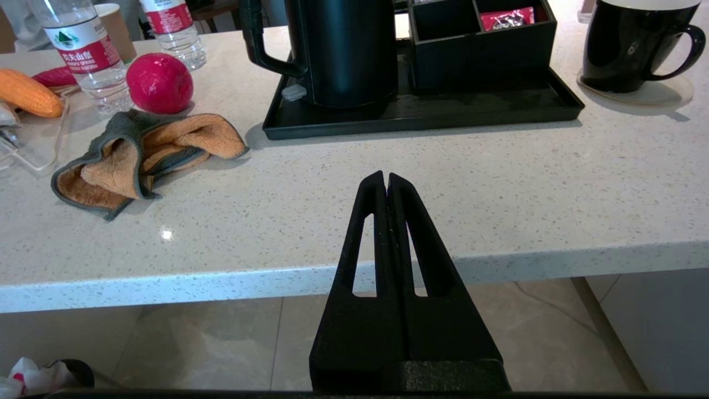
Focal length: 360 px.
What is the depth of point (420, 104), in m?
0.456
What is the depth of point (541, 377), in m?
1.056
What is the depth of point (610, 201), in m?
0.313
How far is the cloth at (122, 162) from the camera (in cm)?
39.2
